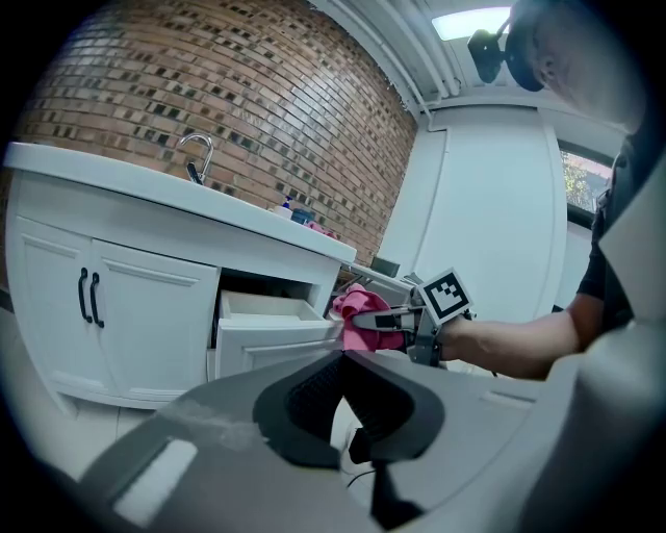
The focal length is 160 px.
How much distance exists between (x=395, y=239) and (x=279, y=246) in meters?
1.16

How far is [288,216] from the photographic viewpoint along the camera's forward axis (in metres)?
0.62

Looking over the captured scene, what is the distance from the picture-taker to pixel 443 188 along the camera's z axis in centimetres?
107.4

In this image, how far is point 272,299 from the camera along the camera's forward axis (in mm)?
437

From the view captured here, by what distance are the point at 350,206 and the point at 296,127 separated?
593 millimetres

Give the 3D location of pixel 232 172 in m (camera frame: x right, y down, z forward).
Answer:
(-0.467, -0.435, 0.570)

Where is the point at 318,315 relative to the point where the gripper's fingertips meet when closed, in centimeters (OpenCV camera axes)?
(-5.7, 8.4, 33.1)

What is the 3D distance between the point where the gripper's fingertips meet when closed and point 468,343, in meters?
0.20

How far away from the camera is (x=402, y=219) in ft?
4.23

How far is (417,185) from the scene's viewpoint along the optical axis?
123.3 cm

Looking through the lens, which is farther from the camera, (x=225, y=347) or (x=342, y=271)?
(x=342, y=271)

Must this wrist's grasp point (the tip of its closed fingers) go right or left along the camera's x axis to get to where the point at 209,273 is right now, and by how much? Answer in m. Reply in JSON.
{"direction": "left", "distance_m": 0.278}

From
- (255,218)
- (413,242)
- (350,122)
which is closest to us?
(255,218)

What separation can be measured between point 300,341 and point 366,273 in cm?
57.6

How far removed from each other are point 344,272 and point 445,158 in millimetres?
1373

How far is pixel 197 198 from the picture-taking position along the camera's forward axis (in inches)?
8.01

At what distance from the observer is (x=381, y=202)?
1232 millimetres

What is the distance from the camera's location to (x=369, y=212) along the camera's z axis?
118.6 centimetres

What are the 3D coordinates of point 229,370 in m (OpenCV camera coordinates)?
(-0.140, 0.134, 0.162)

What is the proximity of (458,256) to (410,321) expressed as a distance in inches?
41.97

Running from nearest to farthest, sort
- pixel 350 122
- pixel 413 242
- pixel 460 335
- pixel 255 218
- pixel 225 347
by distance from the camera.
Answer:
1. pixel 225 347
2. pixel 460 335
3. pixel 255 218
4. pixel 350 122
5. pixel 413 242

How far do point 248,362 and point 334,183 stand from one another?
995 mm

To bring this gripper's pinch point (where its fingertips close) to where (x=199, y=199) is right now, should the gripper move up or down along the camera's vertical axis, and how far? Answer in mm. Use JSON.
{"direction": "up", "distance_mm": 172}

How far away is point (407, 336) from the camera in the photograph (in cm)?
23.2

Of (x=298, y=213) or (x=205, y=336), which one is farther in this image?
(x=298, y=213)

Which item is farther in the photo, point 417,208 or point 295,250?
point 417,208

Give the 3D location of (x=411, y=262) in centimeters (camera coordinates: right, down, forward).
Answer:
(60.1, -4.4, 117.9)
